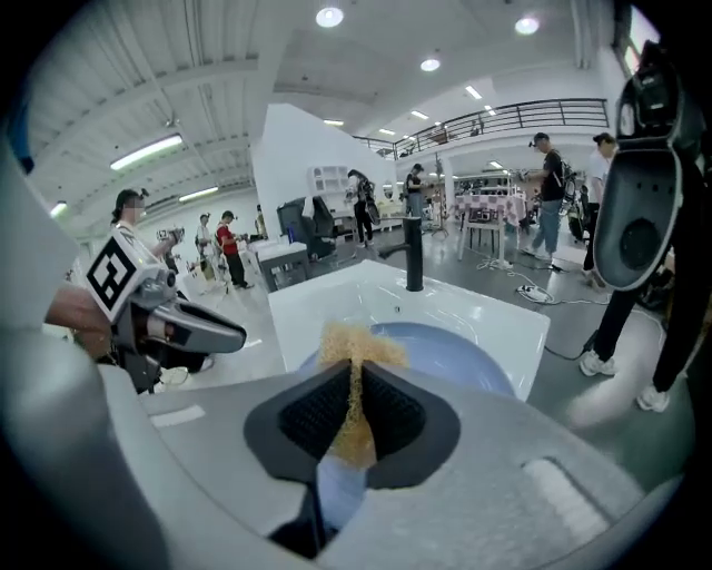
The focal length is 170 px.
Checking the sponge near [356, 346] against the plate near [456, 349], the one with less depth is the sponge.
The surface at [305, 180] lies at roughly 309.3 centimetres from the camera.
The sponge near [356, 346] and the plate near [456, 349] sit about 16.0 centimetres from each other.
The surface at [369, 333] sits 12.3 centimetres from the camera.
